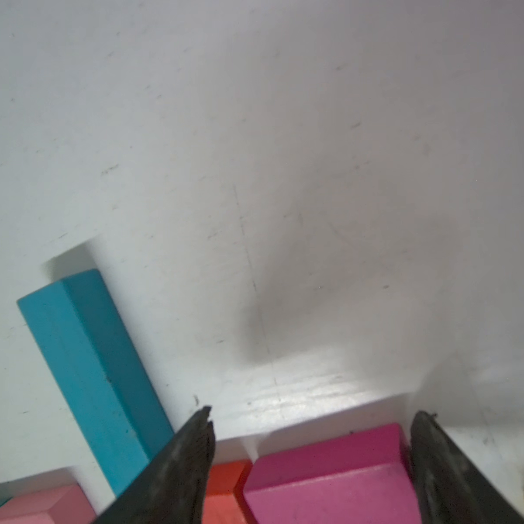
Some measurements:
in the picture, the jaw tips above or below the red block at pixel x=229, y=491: Above
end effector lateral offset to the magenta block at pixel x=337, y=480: Right: 0.4 in
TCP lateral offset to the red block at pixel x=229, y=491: Left: 1.1 in
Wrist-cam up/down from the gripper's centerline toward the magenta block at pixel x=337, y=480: Down
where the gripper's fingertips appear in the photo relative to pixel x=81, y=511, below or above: Above
